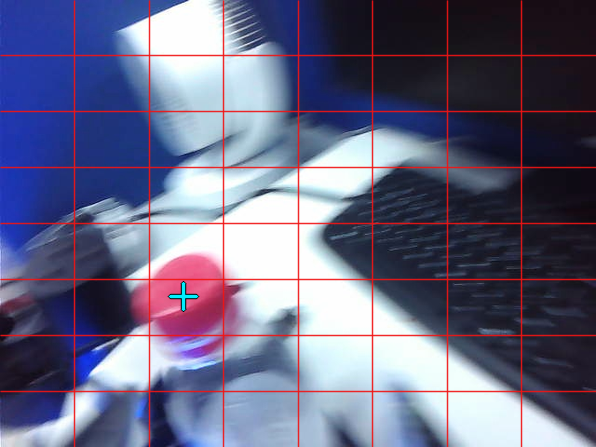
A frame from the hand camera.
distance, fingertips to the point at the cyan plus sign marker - 0.06 metres
